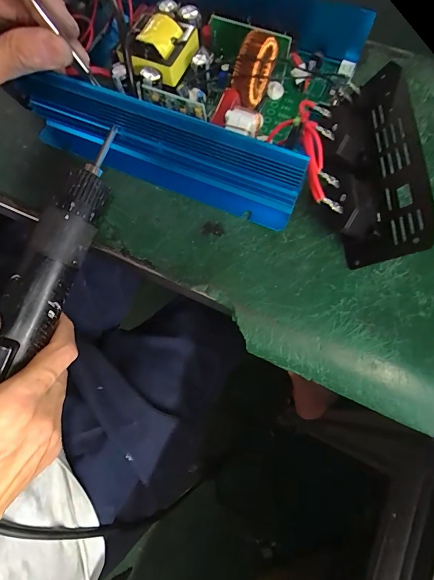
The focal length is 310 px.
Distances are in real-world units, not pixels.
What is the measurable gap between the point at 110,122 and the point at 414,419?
0.893 feet

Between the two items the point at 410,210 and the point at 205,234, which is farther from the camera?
the point at 205,234

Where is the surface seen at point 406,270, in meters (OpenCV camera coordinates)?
(0.127, -0.013, 0.206)

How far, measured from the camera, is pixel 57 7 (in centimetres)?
17.7

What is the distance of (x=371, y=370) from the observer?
0.189 meters

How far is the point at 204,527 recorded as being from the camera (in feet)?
2.514

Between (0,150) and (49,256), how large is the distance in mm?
132

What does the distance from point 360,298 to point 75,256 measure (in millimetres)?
190

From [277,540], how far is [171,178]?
0.857 metres

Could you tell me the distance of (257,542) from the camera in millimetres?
736

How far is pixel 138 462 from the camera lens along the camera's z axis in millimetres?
295

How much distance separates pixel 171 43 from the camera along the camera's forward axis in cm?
21.7

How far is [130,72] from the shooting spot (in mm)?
216

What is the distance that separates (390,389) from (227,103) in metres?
0.221

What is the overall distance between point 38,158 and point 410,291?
29.6cm

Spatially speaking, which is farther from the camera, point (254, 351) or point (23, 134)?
point (23, 134)

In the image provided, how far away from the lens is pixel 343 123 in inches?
8.07

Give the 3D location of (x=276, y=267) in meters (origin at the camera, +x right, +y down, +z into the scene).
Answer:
(0.041, -0.015, 0.215)

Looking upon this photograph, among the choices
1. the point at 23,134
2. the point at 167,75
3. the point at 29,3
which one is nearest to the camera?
the point at 29,3

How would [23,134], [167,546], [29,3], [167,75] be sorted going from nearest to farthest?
[29,3], [167,75], [23,134], [167,546]

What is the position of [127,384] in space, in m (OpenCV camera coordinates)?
(-0.092, 0.098, 0.318)

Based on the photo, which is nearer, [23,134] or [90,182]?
[90,182]

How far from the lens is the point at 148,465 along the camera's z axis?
0.982 ft
